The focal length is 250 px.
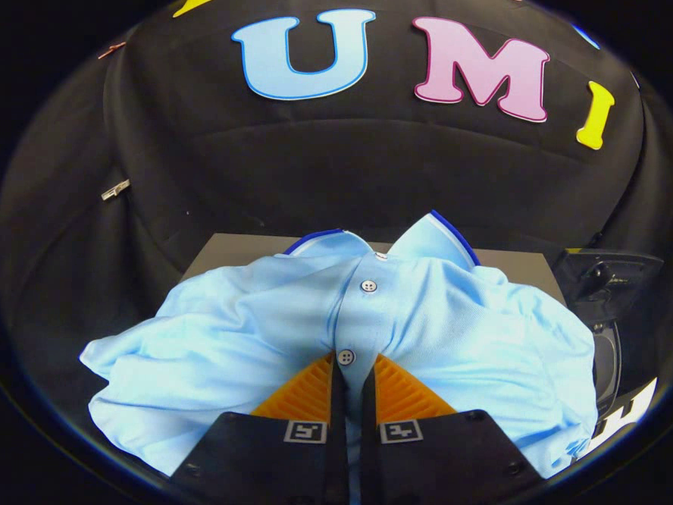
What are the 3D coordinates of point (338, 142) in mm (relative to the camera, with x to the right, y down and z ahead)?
(0, -308, 556)

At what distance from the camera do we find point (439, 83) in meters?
0.408

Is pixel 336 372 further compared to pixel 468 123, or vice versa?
pixel 468 123

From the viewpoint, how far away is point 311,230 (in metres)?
0.770

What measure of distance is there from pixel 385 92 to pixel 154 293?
100.5 centimetres

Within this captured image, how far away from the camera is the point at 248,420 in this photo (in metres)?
0.064

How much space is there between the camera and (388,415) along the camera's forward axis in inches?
2.98

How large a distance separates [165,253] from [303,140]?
2.055ft

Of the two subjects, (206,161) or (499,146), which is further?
(206,161)

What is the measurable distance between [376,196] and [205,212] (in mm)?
558

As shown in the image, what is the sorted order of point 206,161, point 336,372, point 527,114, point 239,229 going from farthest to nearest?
point 239,229 → point 206,161 → point 527,114 → point 336,372

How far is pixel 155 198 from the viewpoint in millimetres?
635

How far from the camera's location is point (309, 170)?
24.30 inches

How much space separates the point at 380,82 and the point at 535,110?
16.56 inches

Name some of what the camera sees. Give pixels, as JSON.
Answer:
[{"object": "crumpled light-blue polo shirt", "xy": [230, 338]}]

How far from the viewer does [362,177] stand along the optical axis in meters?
0.624

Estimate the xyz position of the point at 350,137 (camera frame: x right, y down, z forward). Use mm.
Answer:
(28, -319, 543)

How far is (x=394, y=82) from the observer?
1.390 ft
